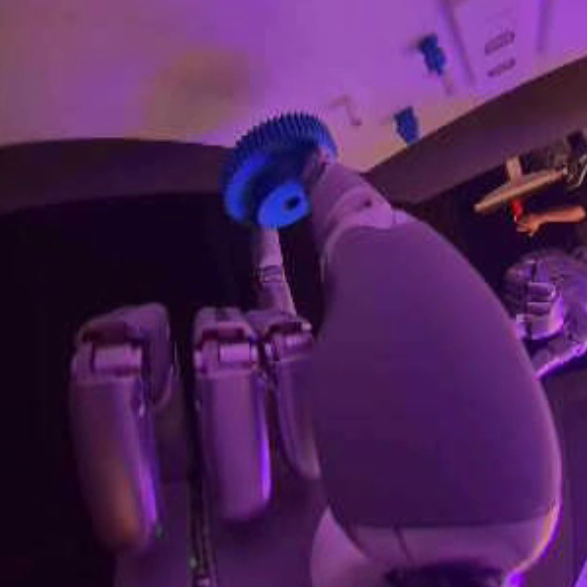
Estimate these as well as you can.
From the camera's point of view, how much farther is pixel (x=536, y=106) than pixel (x=138, y=142)? Use a full sentence.
Compared with pixel (x=138, y=142), pixel (x=536, y=106) is farther from the lens by 6.2 cm.
What's the z-distance of pixel (x=432, y=167) from the camera? Use a full sentence.
The range from the camera to pixel (x=432, y=167) is 40.0 cm.
need distance pixel (x=536, y=106) to pixel (x=138, y=142)
Use a full sentence.
A straight line from pixel (x=536, y=106) to pixel (x=138, y=142) would be 43.5 cm long.
Pixel (x=358, y=6) or pixel (x=405, y=71), farther from camera? Use a full sentence.
From the camera's viewpoint, the farther of pixel (x=358, y=6) and pixel (x=405, y=71) is pixel (x=405, y=71).
Find the distance between pixel (x=238, y=40) and the camera. Use a full sentence.
The z-distance from the camera to pixel (x=238, y=40) is 10.4 cm.
what is distance of pixel (x=167, y=154) to the camera
Use a full sentence.
Pixel (x=167, y=154) appears at a camera distance of 17.8 cm.
